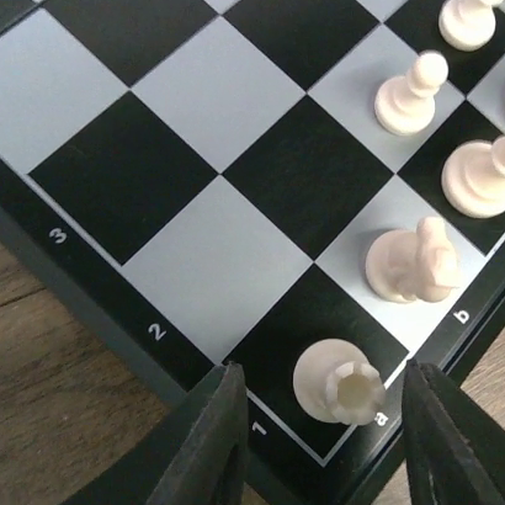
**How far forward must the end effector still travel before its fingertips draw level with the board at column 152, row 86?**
5.2 centimeters

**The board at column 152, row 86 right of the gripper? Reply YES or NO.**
NO

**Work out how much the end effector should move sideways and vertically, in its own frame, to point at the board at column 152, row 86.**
left: 4.4 centimeters, up: 5.0 centimeters

